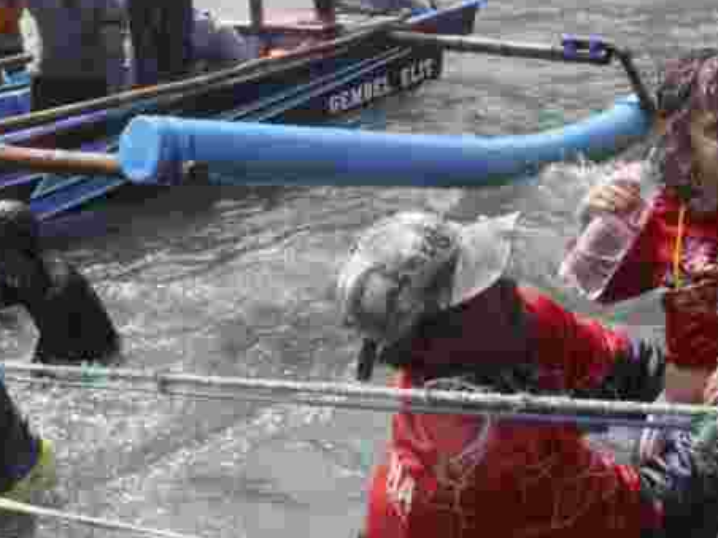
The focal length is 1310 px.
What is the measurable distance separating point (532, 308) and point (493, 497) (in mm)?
608

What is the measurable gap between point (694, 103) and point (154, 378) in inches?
58.4

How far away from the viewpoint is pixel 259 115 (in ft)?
31.9

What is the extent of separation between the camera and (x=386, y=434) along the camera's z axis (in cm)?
610

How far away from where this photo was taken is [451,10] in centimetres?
1173

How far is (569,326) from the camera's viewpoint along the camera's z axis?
3011mm

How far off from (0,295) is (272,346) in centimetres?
142

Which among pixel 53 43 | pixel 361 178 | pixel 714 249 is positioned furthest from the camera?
pixel 53 43

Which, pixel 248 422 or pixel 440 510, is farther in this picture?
pixel 248 422

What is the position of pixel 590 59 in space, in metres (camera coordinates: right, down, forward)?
(1.72, -1.56, 9.64)

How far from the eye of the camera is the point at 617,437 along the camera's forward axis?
3.25m

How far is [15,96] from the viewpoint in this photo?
1007 centimetres

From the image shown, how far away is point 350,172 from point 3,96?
12.9ft

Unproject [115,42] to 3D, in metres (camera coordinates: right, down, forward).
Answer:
(-1.67, -1.57, 9.17)

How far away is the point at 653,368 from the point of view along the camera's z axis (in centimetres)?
312

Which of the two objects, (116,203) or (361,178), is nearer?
(361,178)

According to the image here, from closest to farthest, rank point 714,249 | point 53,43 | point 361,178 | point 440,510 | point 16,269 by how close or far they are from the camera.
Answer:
point 440,510 < point 714,249 < point 16,269 < point 361,178 < point 53,43

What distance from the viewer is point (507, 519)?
2.49m

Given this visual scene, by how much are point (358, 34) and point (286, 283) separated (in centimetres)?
327

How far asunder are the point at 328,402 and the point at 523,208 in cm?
608

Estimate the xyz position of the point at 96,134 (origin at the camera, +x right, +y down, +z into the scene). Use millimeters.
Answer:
(-1681, -870, 8567)

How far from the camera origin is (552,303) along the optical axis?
3027mm
